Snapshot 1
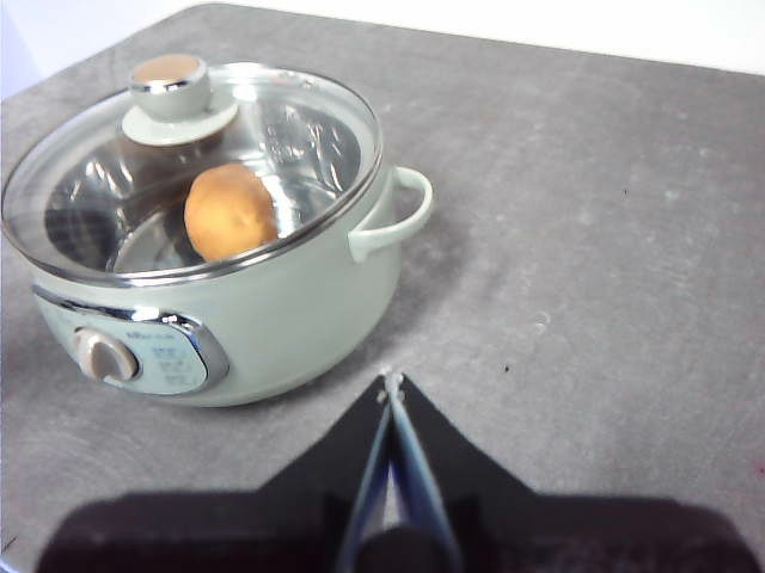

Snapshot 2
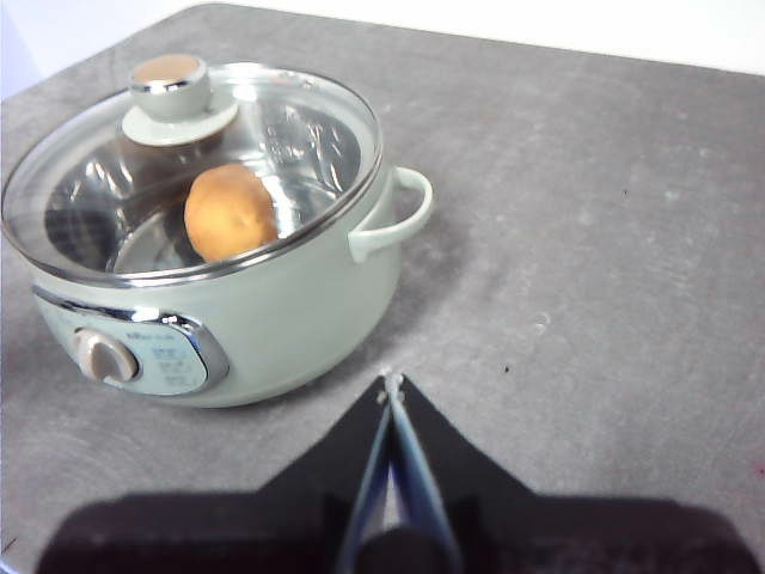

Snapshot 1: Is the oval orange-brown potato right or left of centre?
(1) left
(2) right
1
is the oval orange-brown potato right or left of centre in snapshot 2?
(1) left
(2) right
1
